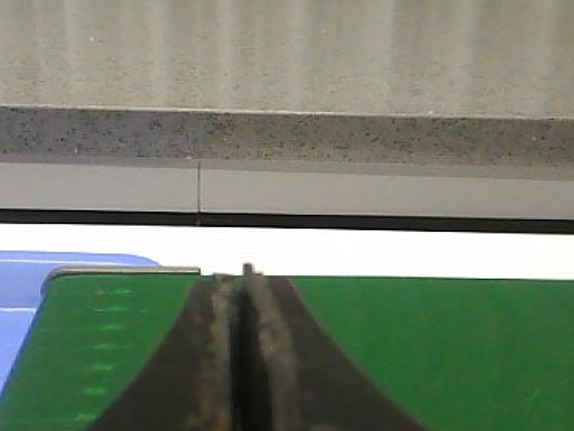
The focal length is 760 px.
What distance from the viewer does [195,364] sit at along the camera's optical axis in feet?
0.305

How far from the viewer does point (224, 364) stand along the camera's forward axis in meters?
0.094

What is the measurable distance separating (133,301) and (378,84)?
0.330 m

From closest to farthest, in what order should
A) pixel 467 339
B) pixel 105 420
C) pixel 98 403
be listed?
pixel 105 420 < pixel 98 403 < pixel 467 339

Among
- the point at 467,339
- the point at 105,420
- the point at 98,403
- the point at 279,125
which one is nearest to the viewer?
the point at 105,420

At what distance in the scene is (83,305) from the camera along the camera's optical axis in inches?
14.33

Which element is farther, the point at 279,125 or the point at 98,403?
the point at 279,125

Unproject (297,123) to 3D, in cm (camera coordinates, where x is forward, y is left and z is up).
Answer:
(55.2, -0.8, 6.7)

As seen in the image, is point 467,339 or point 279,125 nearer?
point 467,339

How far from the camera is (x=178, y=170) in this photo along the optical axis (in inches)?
22.44

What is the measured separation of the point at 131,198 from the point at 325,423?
51.9 centimetres

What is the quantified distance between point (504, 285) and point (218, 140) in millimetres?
242

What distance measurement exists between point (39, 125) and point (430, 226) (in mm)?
307

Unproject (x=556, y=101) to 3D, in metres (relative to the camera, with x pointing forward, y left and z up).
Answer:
(0.597, -0.205, 0.088)

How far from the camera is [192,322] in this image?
0.343 feet

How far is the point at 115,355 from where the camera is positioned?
1.097 ft

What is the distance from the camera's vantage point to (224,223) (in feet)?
1.953

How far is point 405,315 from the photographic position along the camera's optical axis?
372mm

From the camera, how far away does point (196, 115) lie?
54.6 centimetres

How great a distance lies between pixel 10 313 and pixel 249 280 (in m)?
0.387

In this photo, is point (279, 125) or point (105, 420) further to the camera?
point (279, 125)

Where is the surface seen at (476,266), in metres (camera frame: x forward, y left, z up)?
(0.551, -0.132, -0.035)

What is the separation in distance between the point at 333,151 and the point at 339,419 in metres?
0.491
